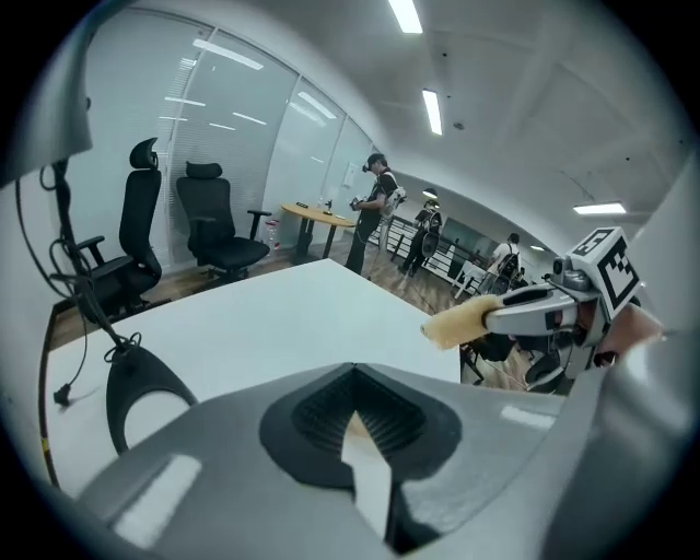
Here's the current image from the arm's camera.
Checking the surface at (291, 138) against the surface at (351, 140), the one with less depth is the surface at (291, 138).
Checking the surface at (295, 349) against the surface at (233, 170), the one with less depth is the surface at (295, 349).
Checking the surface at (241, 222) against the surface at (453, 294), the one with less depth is the surface at (241, 222).
